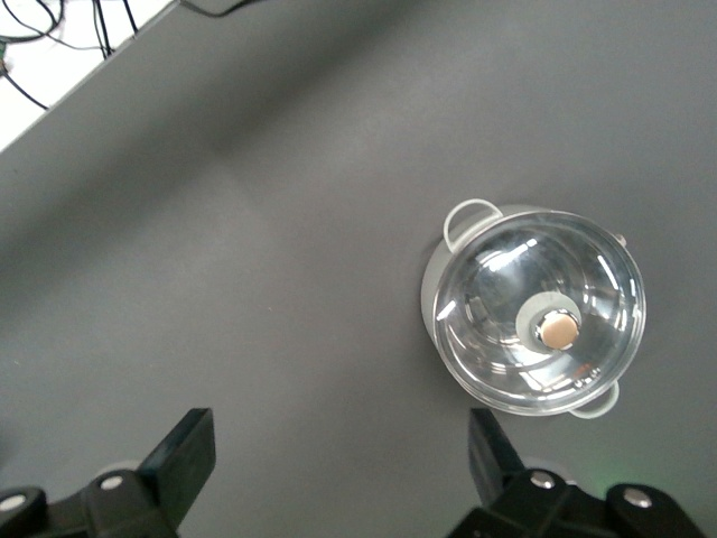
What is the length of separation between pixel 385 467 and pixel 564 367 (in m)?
0.321

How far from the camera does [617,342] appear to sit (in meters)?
0.495

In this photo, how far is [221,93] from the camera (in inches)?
23.40

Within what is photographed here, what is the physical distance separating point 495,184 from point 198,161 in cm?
41.7

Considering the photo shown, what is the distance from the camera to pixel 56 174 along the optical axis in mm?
617

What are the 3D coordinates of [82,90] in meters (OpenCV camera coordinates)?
(-0.390, -0.252, 0.599)

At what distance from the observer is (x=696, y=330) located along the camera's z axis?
0.622 meters

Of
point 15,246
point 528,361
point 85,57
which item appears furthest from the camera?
point 15,246

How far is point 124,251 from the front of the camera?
2.070ft

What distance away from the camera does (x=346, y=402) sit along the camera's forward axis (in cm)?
65.5

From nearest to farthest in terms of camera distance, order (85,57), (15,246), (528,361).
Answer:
(528,361)
(85,57)
(15,246)

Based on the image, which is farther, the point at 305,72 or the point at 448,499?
the point at 448,499

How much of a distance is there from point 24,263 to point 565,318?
0.736 m

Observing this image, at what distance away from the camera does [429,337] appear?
0.637 m

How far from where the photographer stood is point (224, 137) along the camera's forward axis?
1.978ft

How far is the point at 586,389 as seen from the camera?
1.594ft

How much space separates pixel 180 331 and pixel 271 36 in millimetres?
438

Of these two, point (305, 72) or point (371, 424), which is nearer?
point (305, 72)

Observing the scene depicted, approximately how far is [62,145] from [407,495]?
2.397 ft

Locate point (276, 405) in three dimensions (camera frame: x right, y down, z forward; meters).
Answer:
(-0.130, 0.205, 0.659)

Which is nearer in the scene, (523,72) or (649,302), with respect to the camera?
(523,72)

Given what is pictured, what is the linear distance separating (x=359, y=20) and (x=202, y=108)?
0.244 m

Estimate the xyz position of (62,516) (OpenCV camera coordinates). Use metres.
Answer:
(-0.072, 0.059, 0.103)
